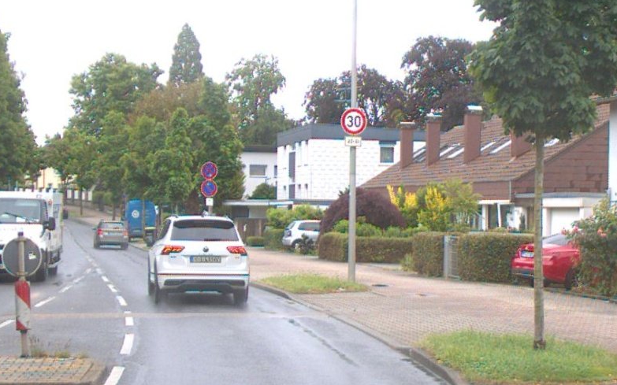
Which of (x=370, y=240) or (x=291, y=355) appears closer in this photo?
(x=291, y=355)

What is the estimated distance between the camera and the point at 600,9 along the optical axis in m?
14.7

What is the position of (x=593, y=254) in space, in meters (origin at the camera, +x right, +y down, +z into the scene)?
(6.16, 1.28, 27.19)

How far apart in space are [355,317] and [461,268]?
12.0 metres

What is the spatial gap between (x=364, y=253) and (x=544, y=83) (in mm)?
32156

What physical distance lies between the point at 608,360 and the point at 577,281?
44.2 ft

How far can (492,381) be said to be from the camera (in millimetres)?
12640

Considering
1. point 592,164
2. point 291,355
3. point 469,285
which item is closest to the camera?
point 291,355

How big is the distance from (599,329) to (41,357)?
324 inches

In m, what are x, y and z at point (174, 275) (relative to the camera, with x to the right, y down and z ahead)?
(-2.48, 1.48, 23.67)

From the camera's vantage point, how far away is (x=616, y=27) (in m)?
15.1

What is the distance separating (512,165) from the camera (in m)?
48.2

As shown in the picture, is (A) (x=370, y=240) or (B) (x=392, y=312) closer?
(B) (x=392, y=312)

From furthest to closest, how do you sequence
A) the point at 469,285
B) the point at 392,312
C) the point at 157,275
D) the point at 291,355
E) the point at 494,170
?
the point at 494,170 > the point at 469,285 > the point at 157,275 > the point at 392,312 > the point at 291,355

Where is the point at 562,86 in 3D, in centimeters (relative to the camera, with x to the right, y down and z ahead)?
(292, -115, 1455)

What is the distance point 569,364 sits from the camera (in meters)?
13.2

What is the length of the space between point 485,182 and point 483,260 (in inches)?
673

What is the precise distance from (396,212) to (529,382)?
139 ft

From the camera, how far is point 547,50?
48.6ft

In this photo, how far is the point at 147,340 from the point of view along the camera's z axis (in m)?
17.0

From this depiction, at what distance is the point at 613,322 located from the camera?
1938cm

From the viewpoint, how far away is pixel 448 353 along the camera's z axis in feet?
47.1
